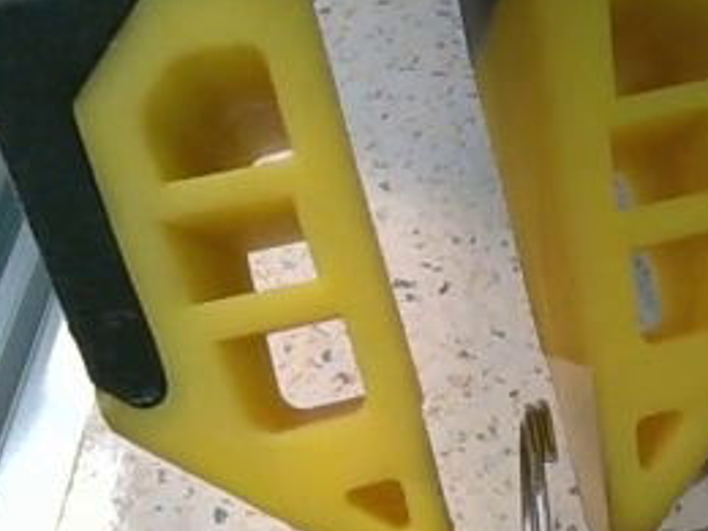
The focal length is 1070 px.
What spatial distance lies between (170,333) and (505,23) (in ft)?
0.146

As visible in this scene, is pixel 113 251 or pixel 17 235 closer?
pixel 113 251

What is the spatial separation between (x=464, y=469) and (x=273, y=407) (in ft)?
0.481

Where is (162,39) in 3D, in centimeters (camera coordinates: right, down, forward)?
(-1.5, -1.8, 8.7)

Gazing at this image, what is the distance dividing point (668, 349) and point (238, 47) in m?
0.045

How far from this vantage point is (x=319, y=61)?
0.285 ft

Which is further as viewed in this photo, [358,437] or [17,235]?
[17,235]

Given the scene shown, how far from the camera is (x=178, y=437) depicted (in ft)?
0.313

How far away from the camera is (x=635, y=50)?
0.097 metres

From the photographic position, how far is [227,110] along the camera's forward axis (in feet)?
0.315

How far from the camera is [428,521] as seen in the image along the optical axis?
98 mm

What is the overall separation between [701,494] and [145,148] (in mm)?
180

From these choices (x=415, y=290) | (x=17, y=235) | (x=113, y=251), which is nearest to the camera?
(x=113, y=251)

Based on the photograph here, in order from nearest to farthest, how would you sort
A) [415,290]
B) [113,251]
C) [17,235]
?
1. [113,251]
2. [415,290]
3. [17,235]

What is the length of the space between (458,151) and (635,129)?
0.205m

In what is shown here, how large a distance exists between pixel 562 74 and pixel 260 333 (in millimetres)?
34

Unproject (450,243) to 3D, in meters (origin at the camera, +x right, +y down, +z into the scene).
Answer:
(0.025, -0.006, 0.275)

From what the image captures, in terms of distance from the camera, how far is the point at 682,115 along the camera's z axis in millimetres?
89

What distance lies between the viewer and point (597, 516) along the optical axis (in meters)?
0.106

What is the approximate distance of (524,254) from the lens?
0.123m

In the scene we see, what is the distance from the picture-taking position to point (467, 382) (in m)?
0.251

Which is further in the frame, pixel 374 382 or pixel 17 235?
pixel 17 235

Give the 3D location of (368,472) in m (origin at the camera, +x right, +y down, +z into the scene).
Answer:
(0.002, 0.018, 0.097)
